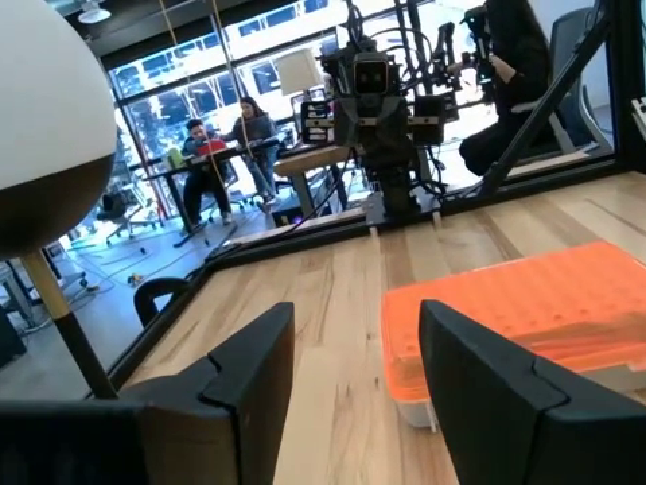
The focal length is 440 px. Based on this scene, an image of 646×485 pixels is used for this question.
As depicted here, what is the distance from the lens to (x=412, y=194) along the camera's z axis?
2.457 feet

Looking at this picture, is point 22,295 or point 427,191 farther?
point 22,295

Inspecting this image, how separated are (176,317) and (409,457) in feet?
1.503

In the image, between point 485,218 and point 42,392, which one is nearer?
point 485,218

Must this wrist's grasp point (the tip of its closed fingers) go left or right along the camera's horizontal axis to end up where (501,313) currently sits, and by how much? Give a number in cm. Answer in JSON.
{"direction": "right", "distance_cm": 12.0}

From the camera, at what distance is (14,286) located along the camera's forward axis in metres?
3.422

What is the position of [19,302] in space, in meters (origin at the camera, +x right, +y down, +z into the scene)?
(-2.437, 0.481, 3.441)

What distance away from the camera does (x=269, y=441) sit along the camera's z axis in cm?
7.8

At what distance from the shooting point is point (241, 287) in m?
0.701

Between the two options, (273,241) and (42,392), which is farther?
(42,392)

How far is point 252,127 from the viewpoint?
3641 mm

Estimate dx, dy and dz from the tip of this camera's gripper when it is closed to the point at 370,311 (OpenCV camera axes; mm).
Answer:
(46, 60, 396)

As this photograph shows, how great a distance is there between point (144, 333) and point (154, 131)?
12.958ft

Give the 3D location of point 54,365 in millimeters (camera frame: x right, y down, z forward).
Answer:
(-1675, 768, 2674)

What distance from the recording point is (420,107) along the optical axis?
0.569 meters

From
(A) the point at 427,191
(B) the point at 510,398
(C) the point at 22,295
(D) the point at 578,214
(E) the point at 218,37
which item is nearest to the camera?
(B) the point at 510,398

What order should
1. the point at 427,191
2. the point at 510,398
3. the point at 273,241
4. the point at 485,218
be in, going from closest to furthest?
the point at 510,398, the point at 485,218, the point at 427,191, the point at 273,241

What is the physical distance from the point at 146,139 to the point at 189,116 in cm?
48.5

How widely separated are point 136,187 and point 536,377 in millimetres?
4566

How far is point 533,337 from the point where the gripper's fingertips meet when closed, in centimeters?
22.4

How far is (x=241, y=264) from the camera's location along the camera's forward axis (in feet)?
2.636

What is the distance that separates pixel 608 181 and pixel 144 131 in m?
4.184

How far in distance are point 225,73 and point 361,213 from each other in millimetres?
3645

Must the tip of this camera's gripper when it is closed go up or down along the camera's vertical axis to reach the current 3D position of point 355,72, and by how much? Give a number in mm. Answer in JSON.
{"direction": "up", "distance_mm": 243}

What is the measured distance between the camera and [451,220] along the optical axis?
2.291 ft

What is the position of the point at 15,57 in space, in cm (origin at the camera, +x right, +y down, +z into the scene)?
(-18.6, -11.2, 26.0)

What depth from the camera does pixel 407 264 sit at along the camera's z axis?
593mm
